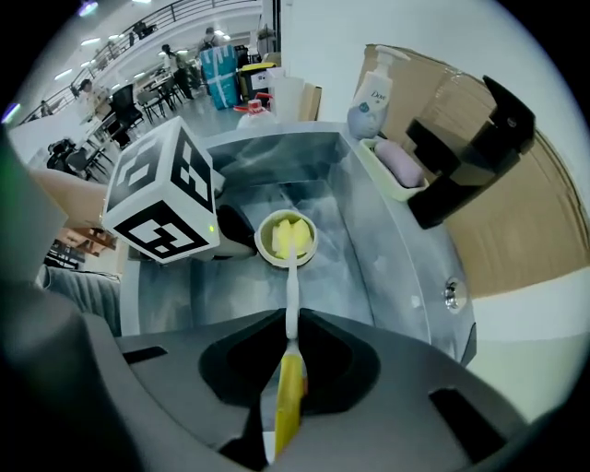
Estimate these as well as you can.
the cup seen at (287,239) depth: 7.8 in
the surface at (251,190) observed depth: 12.7 in
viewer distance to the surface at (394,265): 6.6 in
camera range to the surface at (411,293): 5.4 in
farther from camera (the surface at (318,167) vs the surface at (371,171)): the surface at (318,167)
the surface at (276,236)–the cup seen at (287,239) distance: 0.8 in
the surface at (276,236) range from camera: 8.2 in
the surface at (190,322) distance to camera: 7.8 in
